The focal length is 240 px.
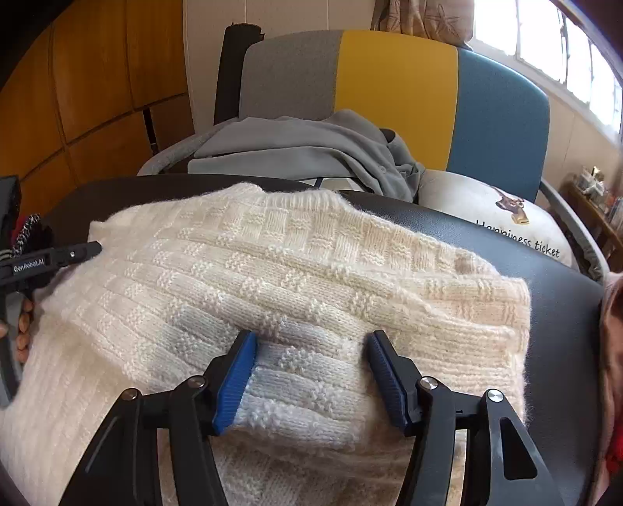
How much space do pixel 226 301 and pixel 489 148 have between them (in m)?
0.81

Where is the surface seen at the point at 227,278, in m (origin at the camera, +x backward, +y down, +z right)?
(-0.136, 0.004, -0.049)

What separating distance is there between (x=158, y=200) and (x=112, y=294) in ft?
0.71

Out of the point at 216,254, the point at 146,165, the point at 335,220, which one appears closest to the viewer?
the point at 216,254

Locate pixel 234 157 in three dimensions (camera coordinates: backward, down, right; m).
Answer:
(-0.522, -0.283, -0.192)

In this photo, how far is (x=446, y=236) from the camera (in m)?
0.22

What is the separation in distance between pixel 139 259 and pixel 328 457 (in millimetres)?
188

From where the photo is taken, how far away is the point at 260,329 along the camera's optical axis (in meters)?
0.12

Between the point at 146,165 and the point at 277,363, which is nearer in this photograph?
the point at 277,363

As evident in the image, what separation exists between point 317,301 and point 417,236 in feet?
0.35

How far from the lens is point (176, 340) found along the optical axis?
111 mm

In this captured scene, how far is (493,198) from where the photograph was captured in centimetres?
43.0

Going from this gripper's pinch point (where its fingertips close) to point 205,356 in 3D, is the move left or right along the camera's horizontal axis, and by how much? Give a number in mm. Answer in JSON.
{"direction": "left", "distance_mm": 55}

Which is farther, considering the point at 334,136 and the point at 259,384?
the point at 334,136

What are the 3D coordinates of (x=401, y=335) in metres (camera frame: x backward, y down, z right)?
(-0.114, 0.033, 0.046)

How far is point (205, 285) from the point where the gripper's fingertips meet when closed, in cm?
7.0

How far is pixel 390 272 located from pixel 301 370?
8.7cm

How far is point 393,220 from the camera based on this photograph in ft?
0.76

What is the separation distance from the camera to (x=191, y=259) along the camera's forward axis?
0.495ft

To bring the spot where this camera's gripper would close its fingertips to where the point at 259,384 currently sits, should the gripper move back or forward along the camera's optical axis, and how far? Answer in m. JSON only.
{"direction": "back", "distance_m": 0.032}

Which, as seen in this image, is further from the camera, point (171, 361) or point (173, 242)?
point (173, 242)

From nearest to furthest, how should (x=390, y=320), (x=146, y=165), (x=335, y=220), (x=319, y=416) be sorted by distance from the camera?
(x=319, y=416), (x=390, y=320), (x=335, y=220), (x=146, y=165)

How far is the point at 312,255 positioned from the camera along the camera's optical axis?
0.537 feet

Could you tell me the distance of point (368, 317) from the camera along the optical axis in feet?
0.40

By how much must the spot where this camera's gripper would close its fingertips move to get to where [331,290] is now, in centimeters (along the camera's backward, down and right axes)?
(-0.2, -2.6, 1.0)

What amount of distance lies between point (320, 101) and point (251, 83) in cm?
28.5

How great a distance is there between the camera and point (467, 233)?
22.6 centimetres
